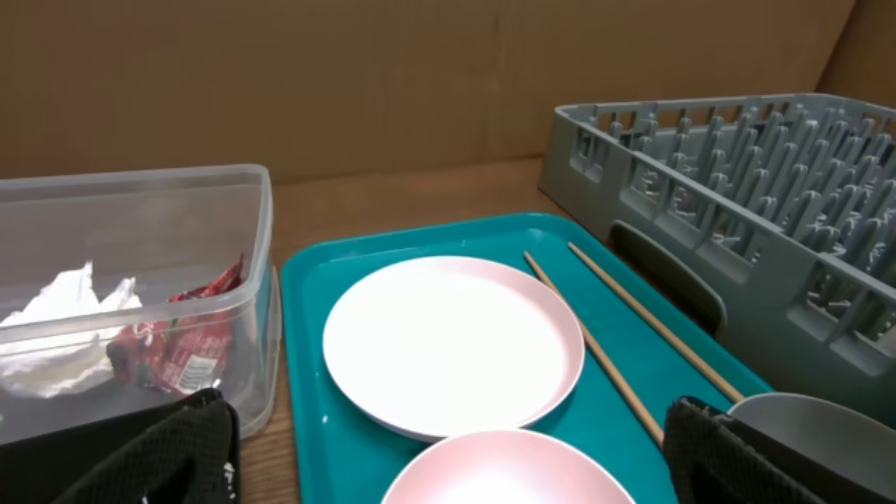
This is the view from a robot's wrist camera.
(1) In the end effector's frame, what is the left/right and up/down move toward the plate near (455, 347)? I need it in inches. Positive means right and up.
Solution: 0.2, -5.5
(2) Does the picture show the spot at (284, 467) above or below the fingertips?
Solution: below
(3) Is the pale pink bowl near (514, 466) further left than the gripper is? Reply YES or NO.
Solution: NO
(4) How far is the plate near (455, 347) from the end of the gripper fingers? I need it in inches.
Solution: 9.7
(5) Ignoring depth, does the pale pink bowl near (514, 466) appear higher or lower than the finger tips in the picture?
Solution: lower
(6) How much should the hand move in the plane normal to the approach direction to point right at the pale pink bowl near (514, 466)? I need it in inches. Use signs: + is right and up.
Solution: 1.3, -4.9
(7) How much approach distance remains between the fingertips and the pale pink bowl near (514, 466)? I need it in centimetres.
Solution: 8.7
